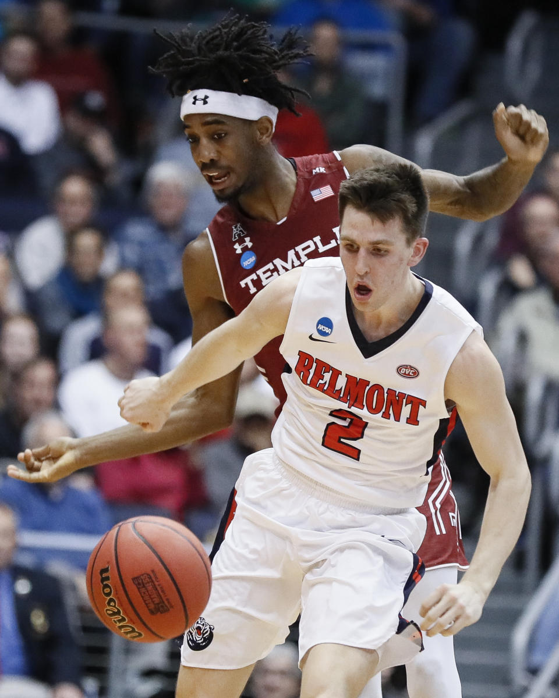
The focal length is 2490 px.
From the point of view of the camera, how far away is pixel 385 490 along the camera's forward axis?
8.15 m

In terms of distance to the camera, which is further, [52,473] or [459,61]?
[459,61]

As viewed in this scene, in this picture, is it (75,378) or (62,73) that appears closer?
(75,378)

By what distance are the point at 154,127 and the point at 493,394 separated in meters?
14.5

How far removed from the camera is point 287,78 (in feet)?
63.5

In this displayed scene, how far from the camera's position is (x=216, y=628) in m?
8.31

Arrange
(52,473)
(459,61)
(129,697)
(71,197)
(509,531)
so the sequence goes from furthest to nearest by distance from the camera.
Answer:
(459,61) > (71,197) > (129,697) > (52,473) > (509,531)

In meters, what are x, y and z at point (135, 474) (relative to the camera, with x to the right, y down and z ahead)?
(-0.88, 0.77, 15.32)

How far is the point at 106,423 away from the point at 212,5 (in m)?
7.89

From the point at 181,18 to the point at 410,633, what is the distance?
15.4 metres

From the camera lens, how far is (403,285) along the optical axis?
777 centimetres

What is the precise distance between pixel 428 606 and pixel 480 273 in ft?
41.6

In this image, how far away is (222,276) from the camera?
9312 mm

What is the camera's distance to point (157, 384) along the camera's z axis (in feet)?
27.7

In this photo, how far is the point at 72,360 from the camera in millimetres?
17328

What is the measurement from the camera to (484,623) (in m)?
16.4

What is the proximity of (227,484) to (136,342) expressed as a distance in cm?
148

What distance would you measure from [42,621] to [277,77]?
5200 millimetres

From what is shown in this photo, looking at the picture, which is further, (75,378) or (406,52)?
(406,52)

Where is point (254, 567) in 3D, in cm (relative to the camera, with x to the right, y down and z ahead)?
(-8, 73, 827)

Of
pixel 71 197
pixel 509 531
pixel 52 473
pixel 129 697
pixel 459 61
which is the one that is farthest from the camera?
pixel 459 61

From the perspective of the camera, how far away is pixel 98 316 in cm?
1775

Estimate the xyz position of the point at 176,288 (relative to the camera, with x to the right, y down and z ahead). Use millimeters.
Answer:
(-770, -449, 18547)
